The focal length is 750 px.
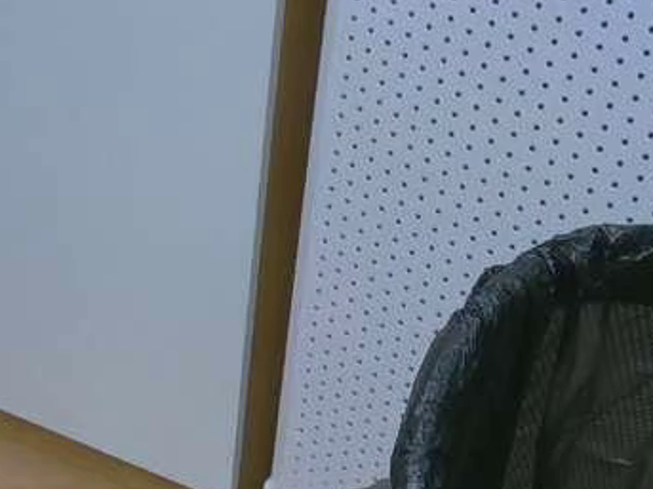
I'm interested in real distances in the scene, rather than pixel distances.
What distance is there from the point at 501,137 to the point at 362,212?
143 millimetres

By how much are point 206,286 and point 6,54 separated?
1.138ft

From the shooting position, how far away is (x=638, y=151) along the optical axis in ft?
1.860

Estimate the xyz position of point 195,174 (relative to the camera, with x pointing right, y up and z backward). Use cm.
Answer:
(-13.2, 6.9, -77.8)

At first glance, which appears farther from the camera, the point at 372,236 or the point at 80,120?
the point at 80,120

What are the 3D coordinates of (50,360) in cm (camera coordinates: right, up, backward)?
(-33.5, -14.3, -91.9)

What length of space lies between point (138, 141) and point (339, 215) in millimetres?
243

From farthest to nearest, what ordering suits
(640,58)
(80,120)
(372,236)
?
(80,120) > (372,236) > (640,58)

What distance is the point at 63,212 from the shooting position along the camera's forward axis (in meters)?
0.868

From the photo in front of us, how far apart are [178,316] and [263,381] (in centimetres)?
11.6

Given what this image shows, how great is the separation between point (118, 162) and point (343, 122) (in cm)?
26.9

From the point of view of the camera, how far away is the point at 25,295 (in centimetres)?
92.1

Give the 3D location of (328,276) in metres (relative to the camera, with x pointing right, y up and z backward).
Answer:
(0.002, -0.032, -0.718)

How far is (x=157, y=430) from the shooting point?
2.814ft

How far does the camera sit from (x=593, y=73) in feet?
1.900

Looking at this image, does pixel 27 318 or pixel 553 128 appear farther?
pixel 27 318

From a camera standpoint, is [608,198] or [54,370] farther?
[54,370]

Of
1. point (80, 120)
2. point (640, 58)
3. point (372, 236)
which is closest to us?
point (640, 58)

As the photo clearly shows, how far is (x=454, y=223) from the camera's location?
2.127 ft

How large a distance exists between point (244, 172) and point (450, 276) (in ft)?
0.765

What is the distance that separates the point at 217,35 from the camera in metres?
0.740

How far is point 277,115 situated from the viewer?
0.737m

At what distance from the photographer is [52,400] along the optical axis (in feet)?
3.050
